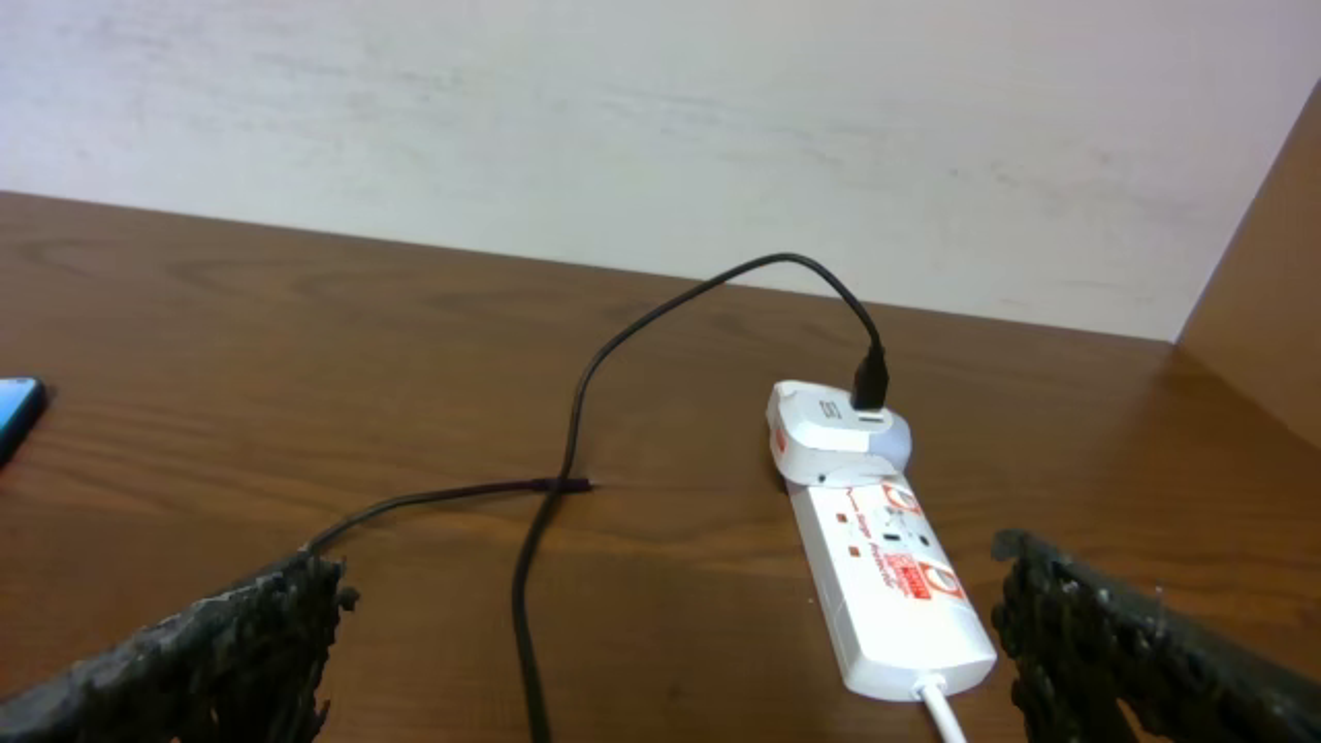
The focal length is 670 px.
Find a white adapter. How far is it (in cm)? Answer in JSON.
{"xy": [915, 651], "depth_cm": 26.2}
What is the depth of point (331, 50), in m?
0.514
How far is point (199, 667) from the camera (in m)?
0.068
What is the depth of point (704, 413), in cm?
42.7
